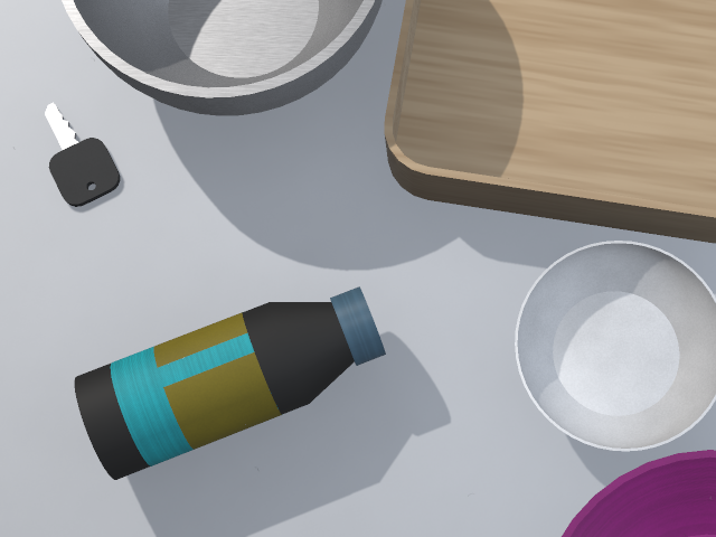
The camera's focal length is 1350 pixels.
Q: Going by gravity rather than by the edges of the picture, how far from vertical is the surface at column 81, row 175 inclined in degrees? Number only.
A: 90
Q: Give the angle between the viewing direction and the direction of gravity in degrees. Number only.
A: 15
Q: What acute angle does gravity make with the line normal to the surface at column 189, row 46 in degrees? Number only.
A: 0
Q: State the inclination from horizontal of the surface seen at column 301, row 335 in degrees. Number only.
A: 22
